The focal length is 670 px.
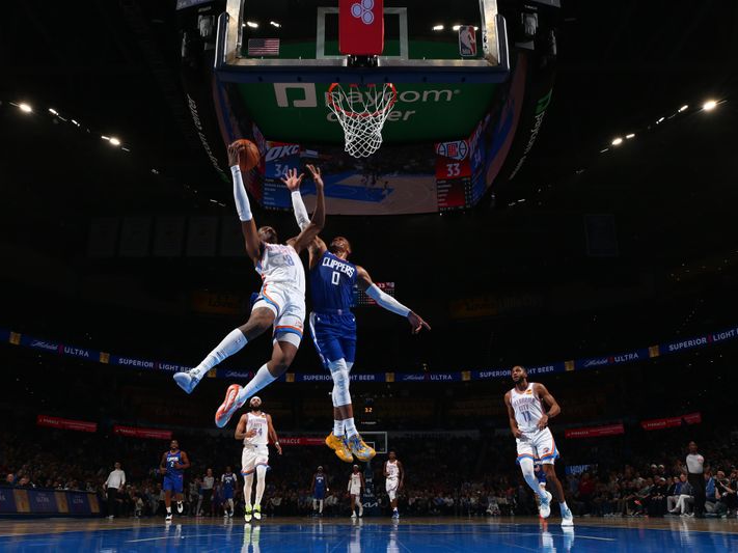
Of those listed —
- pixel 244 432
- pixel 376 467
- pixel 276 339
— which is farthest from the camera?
pixel 376 467

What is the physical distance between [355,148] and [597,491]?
19103 mm

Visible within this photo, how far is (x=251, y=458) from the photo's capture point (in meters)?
12.0

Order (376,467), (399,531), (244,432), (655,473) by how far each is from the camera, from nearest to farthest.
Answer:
(399,531)
(244,432)
(655,473)
(376,467)

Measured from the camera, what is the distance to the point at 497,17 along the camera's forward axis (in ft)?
23.6

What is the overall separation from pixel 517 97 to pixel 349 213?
4670mm

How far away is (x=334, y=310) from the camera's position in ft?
21.5

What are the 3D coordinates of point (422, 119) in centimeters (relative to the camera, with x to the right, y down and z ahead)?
(112, -325, 1392)

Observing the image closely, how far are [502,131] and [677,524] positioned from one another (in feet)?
24.6

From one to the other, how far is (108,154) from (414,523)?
16.4 meters

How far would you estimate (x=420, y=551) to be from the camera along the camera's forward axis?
4998mm

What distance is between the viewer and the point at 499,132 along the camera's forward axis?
13217 millimetres

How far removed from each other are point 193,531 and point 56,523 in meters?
5.53

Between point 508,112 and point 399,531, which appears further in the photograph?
point 508,112

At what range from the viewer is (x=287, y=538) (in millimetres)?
6789

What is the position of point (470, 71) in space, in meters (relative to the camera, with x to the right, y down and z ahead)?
(1.04, -2.10, 6.87)

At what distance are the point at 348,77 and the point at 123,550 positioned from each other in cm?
484

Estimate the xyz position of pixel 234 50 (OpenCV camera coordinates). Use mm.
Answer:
(-1403, -2351, 6969)

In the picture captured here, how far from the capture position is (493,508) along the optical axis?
26.4 m

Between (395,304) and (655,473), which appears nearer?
(395,304)

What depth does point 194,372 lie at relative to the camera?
5.65 meters

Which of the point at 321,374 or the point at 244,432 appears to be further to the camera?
the point at 321,374
